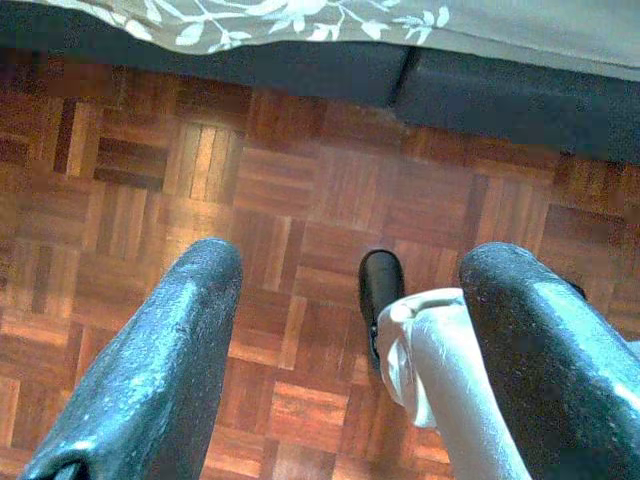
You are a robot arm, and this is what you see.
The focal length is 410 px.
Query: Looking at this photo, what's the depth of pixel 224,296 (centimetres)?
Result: about 8.6cm
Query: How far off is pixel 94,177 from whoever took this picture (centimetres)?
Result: about 72.6cm
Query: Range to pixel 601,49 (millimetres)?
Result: about 340mm
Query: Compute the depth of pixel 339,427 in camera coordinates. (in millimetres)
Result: about 718mm
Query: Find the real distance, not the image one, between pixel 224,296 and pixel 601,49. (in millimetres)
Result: about 401mm
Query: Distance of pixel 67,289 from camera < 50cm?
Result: no
